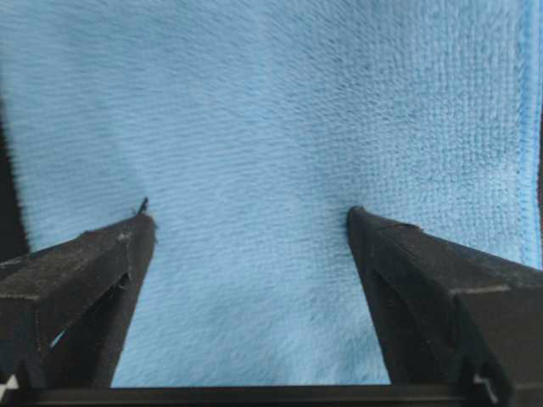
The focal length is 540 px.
Query: Based on this photo, what's the distance between the spot at <135, 32> and the spot at <329, 197>, in m? Use a full sentence.
Result: Going straight from the spot at <135, 32> to the spot at <329, 197> covers 0.065 m.
Query: From this vantage point, how far off is the spot at <283, 103>, in m? Use a full sentence.
Result: The distance between the camera and the spot at <283, 103> comes out to 0.138 m.
Query: Find a blue towel. Give the pixel, then the depth in m.
Result: <271, 127>, 0.139 m
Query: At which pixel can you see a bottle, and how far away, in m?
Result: There isn't a bottle in this view.
